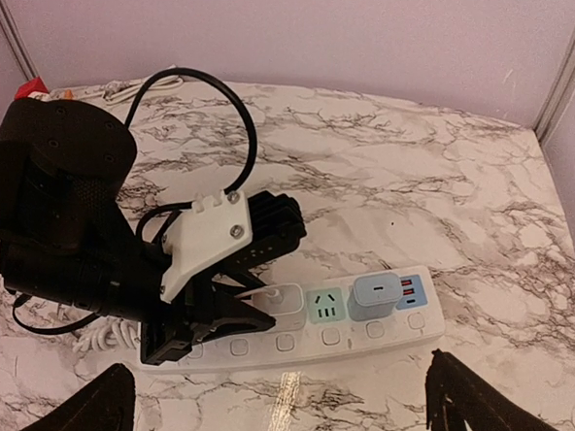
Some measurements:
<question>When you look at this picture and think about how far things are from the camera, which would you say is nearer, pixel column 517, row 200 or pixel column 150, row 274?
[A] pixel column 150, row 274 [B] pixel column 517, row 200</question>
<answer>[A] pixel column 150, row 274</answer>
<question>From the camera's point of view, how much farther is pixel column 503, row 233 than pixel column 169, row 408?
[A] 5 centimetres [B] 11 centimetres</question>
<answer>[B] 11 centimetres</answer>
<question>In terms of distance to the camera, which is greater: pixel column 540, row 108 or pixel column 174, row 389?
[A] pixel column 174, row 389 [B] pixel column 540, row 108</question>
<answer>[B] pixel column 540, row 108</answer>
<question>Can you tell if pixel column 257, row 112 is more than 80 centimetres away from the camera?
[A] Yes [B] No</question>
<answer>[B] No</answer>
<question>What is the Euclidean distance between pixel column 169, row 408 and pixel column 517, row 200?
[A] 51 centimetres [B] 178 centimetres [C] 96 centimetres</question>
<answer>[A] 51 centimetres</answer>
